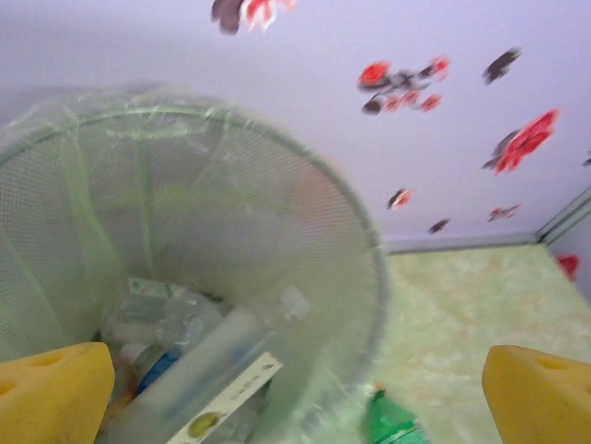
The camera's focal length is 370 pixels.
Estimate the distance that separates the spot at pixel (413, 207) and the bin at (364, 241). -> Approximately 15.5 in
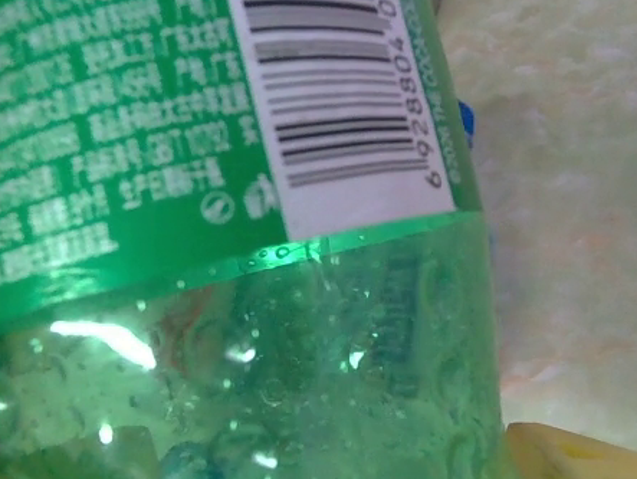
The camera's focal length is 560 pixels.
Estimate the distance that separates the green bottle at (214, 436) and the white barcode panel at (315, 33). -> Approximately 1.8 in
